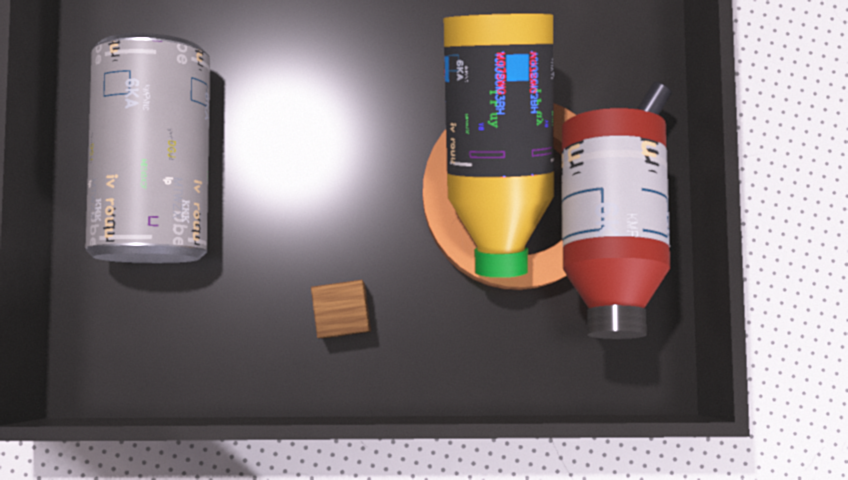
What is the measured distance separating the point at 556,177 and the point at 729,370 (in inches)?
6.11

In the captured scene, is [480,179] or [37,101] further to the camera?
[37,101]

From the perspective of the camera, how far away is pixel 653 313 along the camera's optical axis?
61.0cm

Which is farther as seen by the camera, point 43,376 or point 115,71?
point 43,376

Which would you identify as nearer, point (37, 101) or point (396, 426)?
point (396, 426)

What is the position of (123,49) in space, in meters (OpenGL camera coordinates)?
(-0.164, 0.104, -0.560)

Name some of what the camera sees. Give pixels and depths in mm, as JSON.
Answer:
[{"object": "block", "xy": [340, 309], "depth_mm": 581}]

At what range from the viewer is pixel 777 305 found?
2.013 ft

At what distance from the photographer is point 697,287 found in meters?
0.60

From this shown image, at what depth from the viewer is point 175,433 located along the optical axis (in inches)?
20.90

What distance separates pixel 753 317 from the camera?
61.3 cm

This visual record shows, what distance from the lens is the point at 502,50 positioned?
52.4cm

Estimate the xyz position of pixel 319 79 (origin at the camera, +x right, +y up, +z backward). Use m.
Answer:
(-0.064, 0.098, -0.625)

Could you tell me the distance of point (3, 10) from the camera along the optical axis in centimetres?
55.6

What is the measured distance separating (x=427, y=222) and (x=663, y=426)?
0.588 ft

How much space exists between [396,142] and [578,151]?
0.13 m

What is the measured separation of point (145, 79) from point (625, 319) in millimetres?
287

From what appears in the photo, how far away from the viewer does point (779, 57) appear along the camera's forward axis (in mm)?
631
